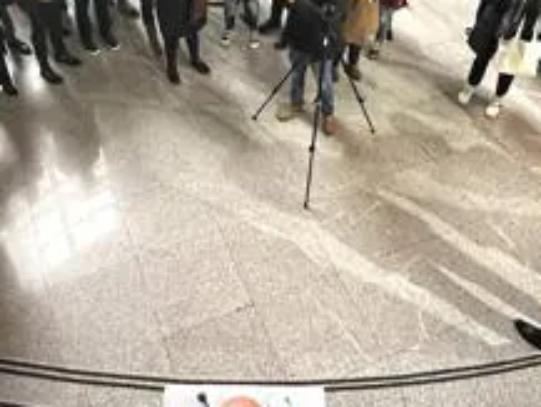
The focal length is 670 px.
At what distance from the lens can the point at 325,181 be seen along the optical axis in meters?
5.64

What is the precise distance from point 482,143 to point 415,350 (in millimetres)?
2409

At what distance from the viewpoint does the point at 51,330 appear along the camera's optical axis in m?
4.38

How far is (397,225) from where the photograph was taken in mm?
5296

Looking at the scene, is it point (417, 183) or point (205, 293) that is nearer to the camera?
point (205, 293)

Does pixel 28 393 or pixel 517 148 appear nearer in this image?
pixel 28 393

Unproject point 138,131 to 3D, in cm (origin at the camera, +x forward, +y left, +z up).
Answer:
(599, 121, 66)

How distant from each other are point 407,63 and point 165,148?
2.72 m

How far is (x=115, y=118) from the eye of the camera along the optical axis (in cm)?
609

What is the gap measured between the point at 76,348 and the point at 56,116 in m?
2.58

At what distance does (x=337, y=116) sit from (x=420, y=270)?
6.31ft

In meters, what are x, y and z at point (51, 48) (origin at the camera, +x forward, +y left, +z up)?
(6.78, 2.30, 1.62)

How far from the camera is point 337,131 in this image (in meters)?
6.13

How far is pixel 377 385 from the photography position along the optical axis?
4.14 metres

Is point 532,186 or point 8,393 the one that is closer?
point 8,393

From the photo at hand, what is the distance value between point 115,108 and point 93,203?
1274 mm

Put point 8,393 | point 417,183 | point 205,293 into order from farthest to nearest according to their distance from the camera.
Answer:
point 417,183, point 205,293, point 8,393

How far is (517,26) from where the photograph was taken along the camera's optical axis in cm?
568

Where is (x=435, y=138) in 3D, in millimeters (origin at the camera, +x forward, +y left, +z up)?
(6082, -1466, 593)

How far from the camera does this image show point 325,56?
18.4 ft

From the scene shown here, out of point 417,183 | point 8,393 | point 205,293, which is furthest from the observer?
point 417,183

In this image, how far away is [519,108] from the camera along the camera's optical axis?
641 centimetres

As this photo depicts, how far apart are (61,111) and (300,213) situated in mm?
2510
